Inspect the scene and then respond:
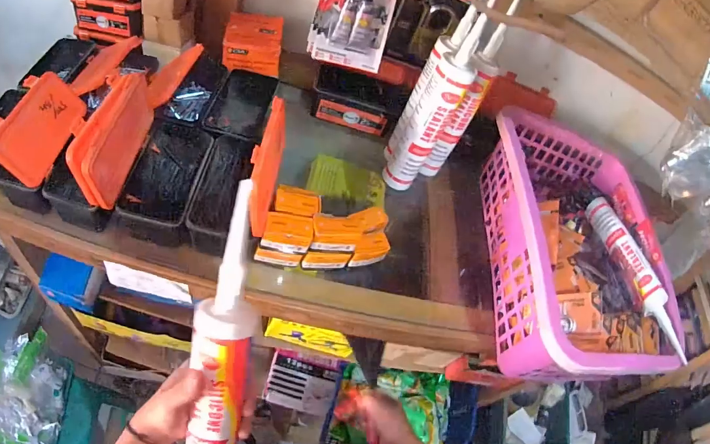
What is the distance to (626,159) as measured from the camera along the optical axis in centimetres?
70.3

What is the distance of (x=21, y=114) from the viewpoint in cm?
32.8

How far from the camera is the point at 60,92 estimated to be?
379mm

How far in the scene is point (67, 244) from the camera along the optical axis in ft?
1.357

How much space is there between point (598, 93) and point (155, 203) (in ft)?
2.536

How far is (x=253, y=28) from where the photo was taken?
1.767 ft

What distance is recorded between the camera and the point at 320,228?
430mm

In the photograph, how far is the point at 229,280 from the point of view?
0.965ft

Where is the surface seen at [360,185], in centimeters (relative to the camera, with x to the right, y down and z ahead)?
(1.2, -8.2, 91.0)

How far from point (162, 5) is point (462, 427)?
103.1cm

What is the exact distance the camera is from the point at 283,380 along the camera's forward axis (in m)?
0.833

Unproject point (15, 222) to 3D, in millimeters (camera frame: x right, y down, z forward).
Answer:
(-446, 10, 394)

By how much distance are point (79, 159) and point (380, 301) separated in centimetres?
38.9

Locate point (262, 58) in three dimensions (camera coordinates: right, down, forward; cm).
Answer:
(-13.2, -24.1, 54.9)

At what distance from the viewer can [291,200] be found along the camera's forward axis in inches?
17.35
